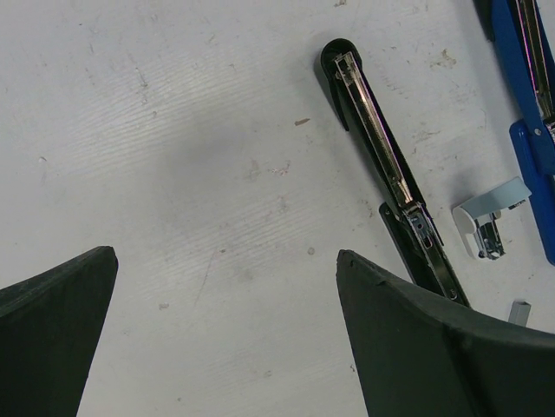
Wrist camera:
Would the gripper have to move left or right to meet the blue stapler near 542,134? Right, judging by the image.
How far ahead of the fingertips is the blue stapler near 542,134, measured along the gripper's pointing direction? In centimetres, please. 15.7 cm forward.
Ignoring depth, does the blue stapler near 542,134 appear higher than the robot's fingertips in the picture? Yes.
